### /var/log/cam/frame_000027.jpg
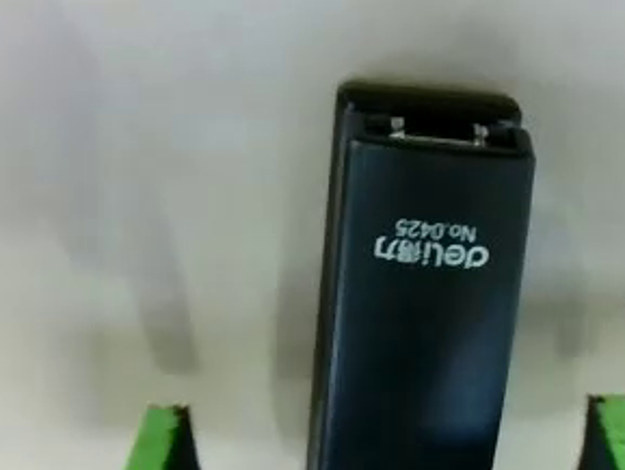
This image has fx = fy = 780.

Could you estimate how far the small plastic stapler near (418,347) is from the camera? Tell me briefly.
I'd estimate 0.114 m.

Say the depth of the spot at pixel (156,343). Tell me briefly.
0.159 m.

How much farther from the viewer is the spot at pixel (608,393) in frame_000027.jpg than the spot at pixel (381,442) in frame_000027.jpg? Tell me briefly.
About 0.039 m further away.

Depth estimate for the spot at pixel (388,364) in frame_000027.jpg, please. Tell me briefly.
About 0.115 m.

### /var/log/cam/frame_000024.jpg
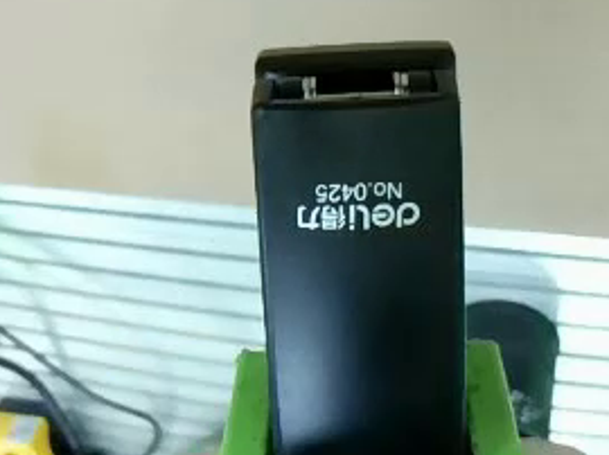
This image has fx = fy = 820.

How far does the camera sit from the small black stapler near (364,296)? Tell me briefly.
About 0.107 m from the camera.

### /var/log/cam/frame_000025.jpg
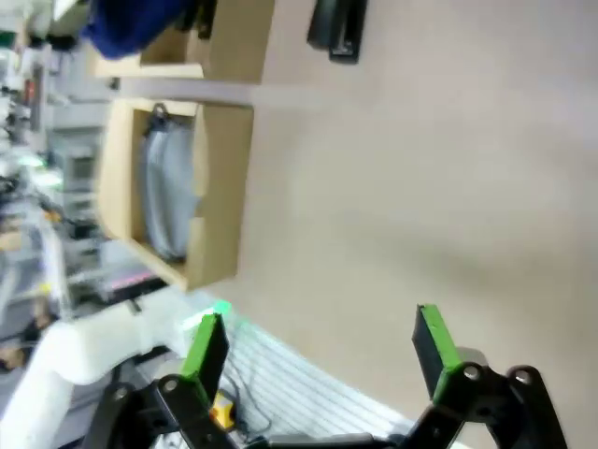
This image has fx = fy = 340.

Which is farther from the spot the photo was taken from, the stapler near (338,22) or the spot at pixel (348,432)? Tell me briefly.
The spot at pixel (348,432) is further away.

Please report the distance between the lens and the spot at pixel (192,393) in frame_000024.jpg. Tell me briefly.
0.684 m from the camera.

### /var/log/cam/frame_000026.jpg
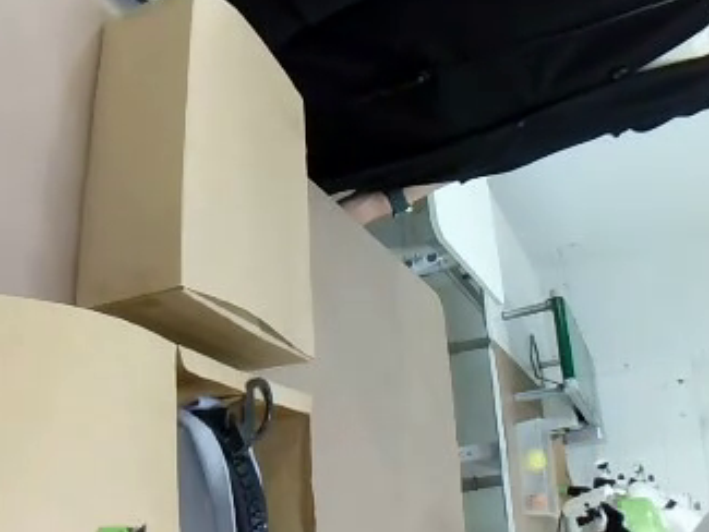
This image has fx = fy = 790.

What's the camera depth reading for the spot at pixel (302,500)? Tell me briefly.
I'd say 0.575 m.

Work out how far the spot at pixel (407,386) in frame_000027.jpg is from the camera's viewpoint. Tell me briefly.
Its depth is about 0.115 m.

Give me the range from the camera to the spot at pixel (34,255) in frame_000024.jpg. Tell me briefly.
0.628 m from the camera.

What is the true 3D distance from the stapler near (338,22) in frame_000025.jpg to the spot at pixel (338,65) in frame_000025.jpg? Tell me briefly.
~0.058 m

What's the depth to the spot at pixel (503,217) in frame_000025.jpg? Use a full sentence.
The camera is 0.257 m from the spot at pixel (503,217) in frame_000025.jpg.

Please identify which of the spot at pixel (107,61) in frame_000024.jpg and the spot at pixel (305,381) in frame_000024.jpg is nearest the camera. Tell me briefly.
The spot at pixel (305,381) in frame_000024.jpg is nearer.

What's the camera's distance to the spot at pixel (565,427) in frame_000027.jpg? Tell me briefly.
0.161 m from the camera.

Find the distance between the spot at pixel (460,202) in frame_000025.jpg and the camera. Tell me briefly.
Roughly 0.279 m.

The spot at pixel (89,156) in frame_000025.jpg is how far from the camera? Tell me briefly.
Depth: 2.182 m.

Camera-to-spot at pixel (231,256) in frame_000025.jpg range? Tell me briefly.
It's 0.470 m away.

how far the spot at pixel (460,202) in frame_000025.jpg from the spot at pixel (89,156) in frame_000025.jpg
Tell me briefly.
Roughly 2.625 m.

